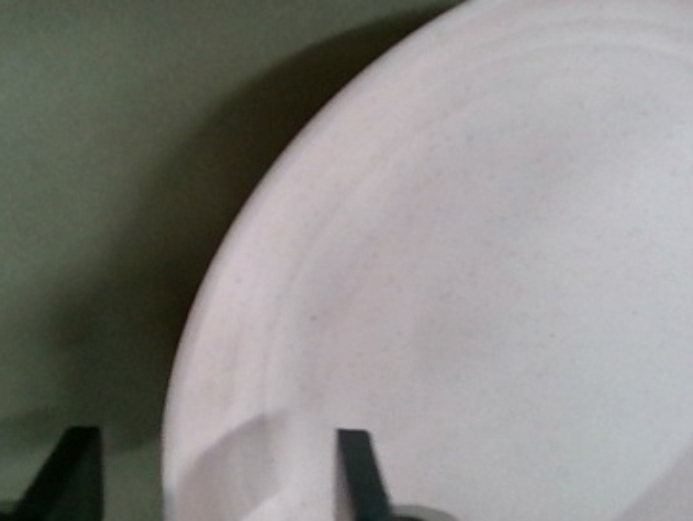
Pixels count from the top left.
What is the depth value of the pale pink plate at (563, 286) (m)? The pale pink plate at (563, 286) sits about 0.187m away.
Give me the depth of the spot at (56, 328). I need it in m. Maybe 0.152m.
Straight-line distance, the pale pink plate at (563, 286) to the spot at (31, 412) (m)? That's roughly 0.127m.
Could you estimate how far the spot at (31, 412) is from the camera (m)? It's roughly 0.157m from the lens.
